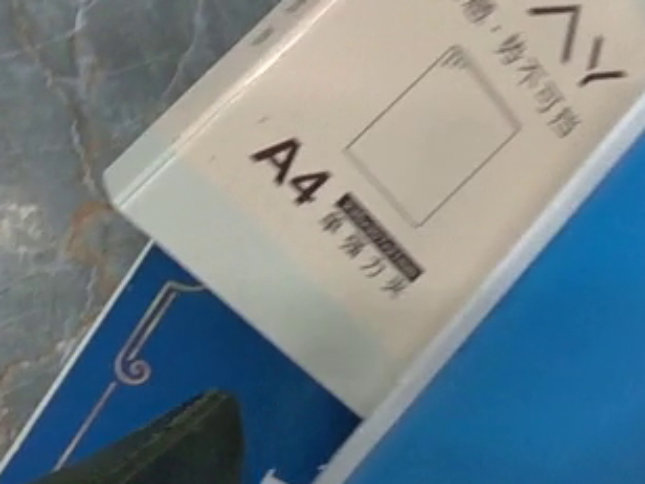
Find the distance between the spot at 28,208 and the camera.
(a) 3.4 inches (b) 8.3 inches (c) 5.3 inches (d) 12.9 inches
(b)
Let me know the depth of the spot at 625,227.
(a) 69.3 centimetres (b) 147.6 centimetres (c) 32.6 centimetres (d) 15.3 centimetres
(d)
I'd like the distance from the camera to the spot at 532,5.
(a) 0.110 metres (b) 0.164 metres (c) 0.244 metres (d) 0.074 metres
(b)
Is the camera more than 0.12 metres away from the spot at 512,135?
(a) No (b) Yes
(b)
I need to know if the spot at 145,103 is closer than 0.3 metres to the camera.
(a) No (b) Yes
(b)
